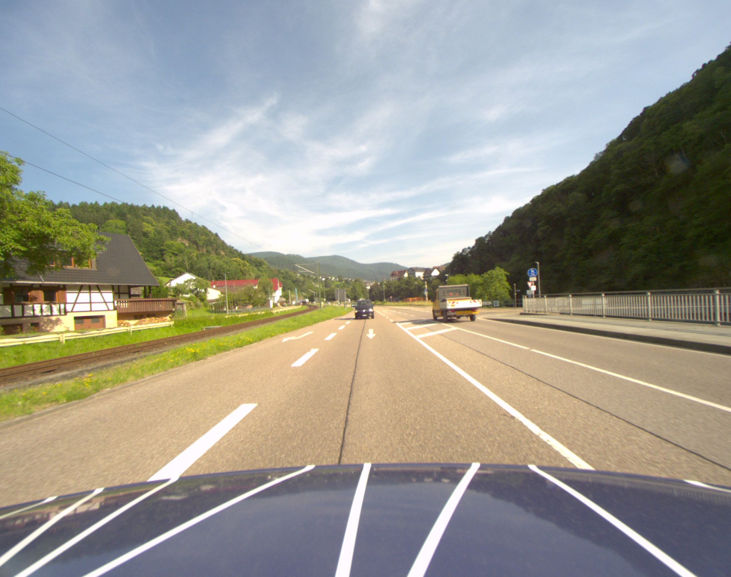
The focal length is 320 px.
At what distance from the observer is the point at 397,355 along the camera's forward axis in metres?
9.65

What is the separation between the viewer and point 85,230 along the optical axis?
20.2m

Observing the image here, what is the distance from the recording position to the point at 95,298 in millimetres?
27507

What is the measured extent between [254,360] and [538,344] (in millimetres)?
9242

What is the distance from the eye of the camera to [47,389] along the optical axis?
6.63 meters

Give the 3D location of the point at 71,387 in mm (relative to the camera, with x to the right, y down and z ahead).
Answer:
(-6541, 2203, 7101)

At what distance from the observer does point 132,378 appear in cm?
718

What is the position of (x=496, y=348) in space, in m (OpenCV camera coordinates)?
(4.20, 1.92, 10.12)

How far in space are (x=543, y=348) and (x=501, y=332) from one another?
4.49m

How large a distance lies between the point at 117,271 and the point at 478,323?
31.5m

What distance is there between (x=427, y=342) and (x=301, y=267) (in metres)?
38.3

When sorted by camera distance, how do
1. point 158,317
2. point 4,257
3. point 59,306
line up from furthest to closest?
point 158,317, point 59,306, point 4,257

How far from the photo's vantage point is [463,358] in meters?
8.63

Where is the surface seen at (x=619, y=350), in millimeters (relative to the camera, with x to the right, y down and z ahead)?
(7078, 1743, 8790)

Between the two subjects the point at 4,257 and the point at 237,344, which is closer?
the point at 237,344

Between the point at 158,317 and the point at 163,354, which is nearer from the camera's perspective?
the point at 163,354

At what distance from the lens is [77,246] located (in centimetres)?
1882

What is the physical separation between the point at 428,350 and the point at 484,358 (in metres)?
2.03

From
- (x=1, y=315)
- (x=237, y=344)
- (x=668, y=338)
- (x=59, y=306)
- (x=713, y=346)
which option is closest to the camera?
(x=713, y=346)

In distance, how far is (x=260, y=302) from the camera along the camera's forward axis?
7845 centimetres

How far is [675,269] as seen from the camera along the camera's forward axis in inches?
3052

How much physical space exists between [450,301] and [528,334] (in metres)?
7.10

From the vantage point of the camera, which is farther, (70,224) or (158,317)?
(158,317)
